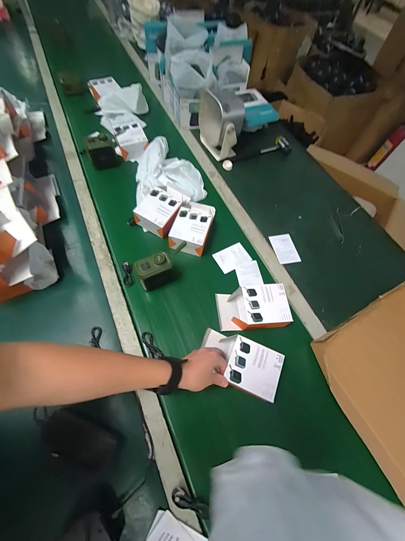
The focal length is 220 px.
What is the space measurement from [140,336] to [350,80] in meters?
2.143

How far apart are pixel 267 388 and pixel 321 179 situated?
2.352 ft

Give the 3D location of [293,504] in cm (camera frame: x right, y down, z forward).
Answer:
(5.6, 14.4, 13.6)

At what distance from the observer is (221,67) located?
2.811ft

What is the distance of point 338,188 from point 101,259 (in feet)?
2.703

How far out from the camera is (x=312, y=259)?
0.676 m

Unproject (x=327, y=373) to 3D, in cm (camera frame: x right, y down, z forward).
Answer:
(27.8, 23.0, 49.2)

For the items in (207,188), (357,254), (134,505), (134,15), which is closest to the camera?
(134,505)

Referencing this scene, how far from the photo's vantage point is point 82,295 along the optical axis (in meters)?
0.579

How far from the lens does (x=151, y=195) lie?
63.9 cm

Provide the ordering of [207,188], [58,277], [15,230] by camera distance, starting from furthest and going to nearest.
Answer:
[207,188] > [58,277] > [15,230]

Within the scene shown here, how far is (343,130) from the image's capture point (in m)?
1.797

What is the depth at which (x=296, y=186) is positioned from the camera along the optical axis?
76.3 centimetres

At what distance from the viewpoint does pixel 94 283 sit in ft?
1.941

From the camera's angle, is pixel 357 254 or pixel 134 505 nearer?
pixel 134 505

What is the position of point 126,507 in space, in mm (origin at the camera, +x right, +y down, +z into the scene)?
(-137, 423, 395)

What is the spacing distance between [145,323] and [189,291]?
0.141 metres

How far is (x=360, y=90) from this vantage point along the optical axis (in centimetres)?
157.8

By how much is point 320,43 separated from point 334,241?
2146mm

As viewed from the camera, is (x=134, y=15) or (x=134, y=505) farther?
(x=134, y=15)

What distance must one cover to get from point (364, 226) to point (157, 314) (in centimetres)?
73.0

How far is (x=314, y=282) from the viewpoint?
64.7 centimetres

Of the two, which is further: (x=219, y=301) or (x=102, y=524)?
(x=219, y=301)
